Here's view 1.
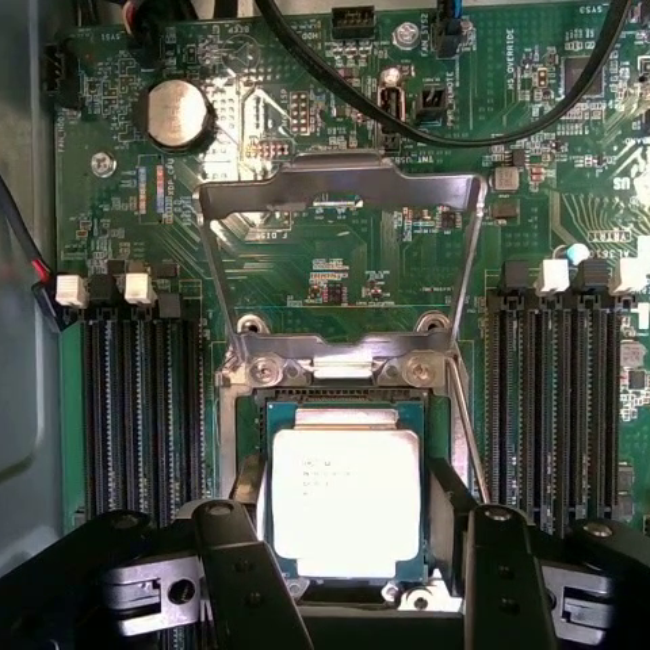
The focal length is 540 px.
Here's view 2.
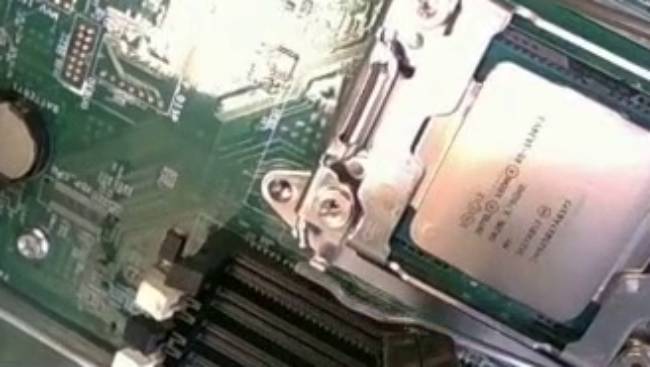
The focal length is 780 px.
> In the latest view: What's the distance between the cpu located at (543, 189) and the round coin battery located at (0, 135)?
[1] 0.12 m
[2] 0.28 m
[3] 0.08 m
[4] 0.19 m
[1]
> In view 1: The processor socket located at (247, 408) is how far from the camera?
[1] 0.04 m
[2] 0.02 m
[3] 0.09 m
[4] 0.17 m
[4]
